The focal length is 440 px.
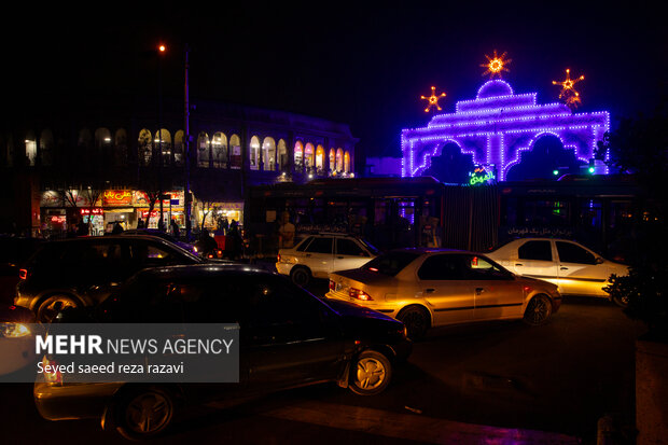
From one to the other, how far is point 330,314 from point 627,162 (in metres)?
3.31

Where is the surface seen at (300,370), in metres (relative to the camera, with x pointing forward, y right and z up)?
(4.80, -0.37, -1.62)

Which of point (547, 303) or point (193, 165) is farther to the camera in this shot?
point (193, 165)

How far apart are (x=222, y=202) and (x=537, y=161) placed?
43864 millimetres

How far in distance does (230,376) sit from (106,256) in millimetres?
5236

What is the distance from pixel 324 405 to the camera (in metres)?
5.03

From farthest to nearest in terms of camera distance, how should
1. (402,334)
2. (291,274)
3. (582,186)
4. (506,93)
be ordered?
1. (506,93)
2. (582,186)
3. (291,274)
4. (402,334)

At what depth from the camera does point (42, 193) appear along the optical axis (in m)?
33.2

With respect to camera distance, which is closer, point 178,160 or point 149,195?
point 149,195

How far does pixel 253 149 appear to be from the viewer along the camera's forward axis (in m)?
37.9

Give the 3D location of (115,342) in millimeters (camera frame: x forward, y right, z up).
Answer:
(4141, -2060, -1129)

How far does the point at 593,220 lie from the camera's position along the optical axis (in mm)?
15117

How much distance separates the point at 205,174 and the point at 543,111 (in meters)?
24.7

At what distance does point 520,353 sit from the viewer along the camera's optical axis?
6879 mm

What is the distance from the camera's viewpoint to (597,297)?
11055mm

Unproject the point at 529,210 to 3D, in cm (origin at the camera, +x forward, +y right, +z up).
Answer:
(1597, 712, 43)

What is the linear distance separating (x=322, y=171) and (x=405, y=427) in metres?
38.2

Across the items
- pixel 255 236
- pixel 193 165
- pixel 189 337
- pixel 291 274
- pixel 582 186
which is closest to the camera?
pixel 189 337

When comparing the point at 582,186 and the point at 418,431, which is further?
the point at 582,186

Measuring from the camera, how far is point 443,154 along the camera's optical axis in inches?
2047

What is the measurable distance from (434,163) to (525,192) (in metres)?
37.4

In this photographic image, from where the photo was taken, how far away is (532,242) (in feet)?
36.1

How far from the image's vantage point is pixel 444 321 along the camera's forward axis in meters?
7.74
